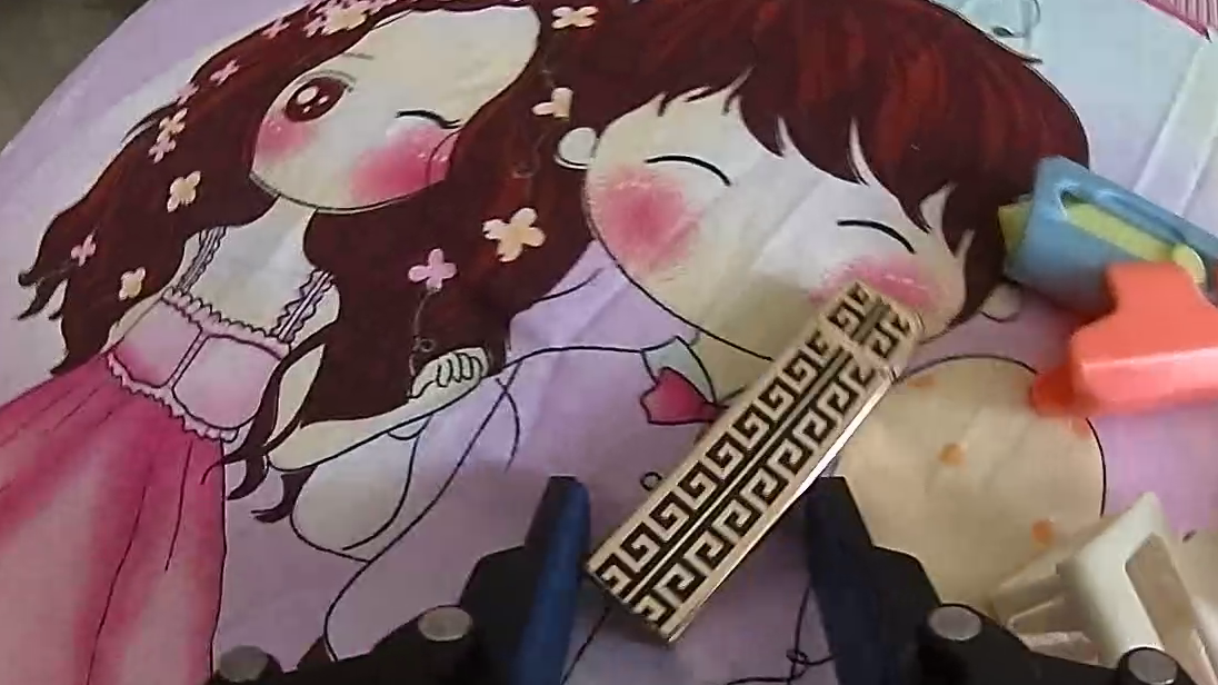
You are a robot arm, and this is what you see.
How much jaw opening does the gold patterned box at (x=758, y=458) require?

2.0 centimeters

